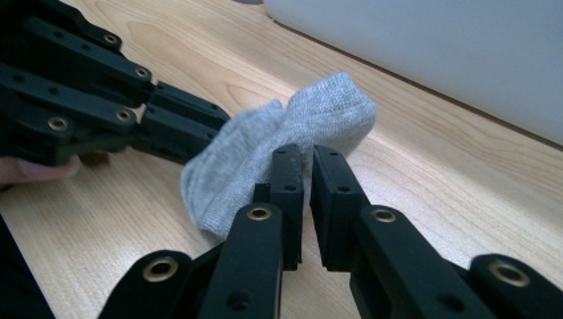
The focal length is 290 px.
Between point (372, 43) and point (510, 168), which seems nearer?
point (510, 168)

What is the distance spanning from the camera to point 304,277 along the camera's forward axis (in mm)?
121

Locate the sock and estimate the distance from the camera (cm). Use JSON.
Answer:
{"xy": [292, 125], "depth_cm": 9.5}

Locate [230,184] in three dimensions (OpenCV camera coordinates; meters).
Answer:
(-0.017, 0.008, 0.095)

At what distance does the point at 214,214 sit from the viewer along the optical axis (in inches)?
3.70

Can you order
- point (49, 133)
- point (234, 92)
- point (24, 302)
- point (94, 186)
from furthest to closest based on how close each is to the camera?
point (234, 92) → point (94, 186) → point (24, 302) → point (49, 133)

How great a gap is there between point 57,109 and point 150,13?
0.602 feet

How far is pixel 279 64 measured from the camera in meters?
0.198

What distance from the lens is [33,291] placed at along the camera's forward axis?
13.1cm

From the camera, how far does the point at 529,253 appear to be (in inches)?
4.69

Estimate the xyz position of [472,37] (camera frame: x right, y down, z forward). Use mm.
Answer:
(89, -56, 133)

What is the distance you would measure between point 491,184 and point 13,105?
7.70 inches

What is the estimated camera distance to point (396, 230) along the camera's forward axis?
2.50 inches

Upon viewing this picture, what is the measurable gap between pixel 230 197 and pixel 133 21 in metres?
0.226

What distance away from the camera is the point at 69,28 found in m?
0.129

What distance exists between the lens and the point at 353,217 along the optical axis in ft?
0.236

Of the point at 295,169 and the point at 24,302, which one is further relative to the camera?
the point at 24,302

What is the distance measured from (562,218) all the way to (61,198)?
0.241 metres
